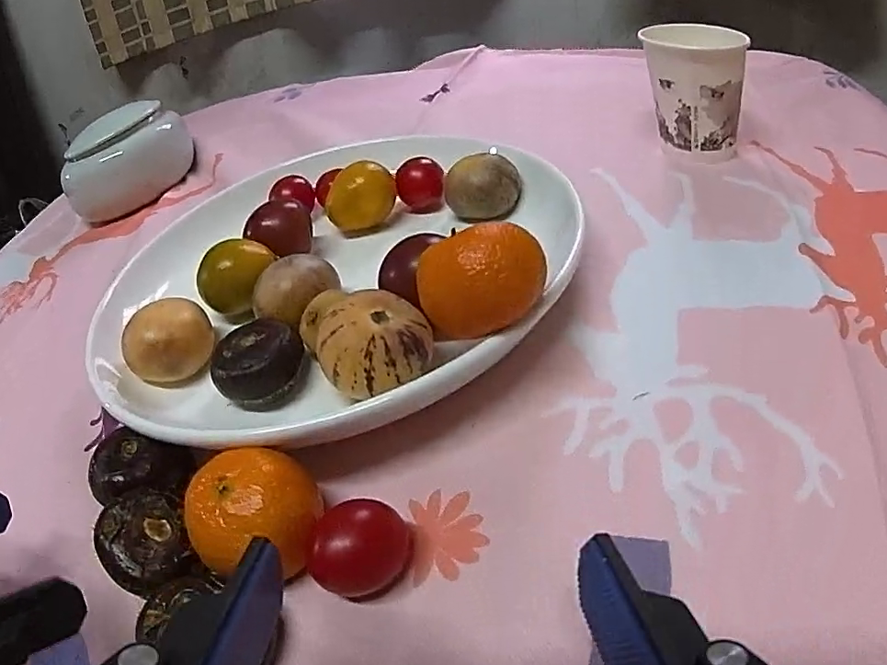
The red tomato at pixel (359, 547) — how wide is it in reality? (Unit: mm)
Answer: 31 millimeters
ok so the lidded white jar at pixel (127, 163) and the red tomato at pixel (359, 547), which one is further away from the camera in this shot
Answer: the lidded white jar
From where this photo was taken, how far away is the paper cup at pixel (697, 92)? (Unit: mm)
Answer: 274 millimeters
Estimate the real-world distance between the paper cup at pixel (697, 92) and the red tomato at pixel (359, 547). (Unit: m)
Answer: 0.310 meters
